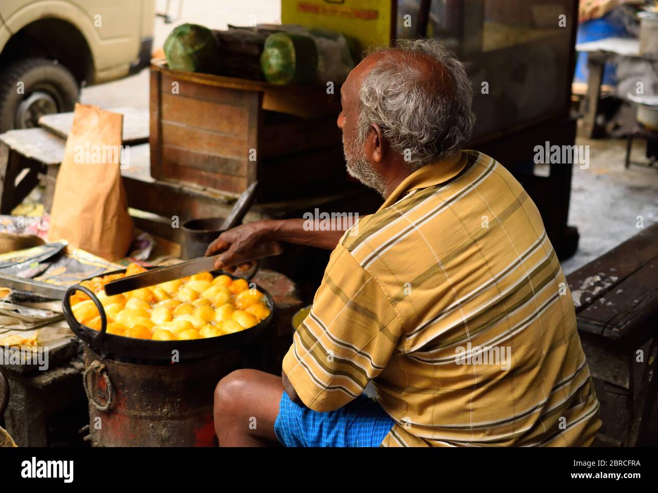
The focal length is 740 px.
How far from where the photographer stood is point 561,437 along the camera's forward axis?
2.20 meters

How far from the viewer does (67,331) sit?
3.51 m

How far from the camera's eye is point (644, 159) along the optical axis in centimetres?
929

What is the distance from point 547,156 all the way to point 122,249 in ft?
12.2

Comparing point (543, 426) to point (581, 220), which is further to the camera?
point (581, 220)

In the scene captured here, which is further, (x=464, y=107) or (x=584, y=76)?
(x=584, y=76)

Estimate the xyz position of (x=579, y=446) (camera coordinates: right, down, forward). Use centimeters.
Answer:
(75, 60, 222)

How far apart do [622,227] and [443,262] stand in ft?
18.5

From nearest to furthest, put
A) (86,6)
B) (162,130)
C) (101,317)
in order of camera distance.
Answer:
1. (101,317)
2. (162,130)
3. (86,6)

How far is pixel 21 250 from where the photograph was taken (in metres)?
4.14

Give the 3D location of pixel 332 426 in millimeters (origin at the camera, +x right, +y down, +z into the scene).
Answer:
(11, 568, 2338)

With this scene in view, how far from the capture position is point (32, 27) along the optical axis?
680 cm

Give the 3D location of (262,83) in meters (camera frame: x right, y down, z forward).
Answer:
(-0.37, -0.91, 4.15)

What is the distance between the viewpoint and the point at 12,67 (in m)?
6.57

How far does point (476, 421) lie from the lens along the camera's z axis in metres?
2.09

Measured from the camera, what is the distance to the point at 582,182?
846 centimetres

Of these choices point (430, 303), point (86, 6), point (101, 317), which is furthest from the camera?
point (86, 6)

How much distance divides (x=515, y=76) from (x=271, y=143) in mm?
2449

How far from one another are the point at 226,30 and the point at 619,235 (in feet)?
13.7

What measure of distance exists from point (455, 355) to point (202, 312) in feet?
4.93

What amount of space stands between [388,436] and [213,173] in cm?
260

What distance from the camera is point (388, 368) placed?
2.19 metres

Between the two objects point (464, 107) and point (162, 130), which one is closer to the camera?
point (464, 107)
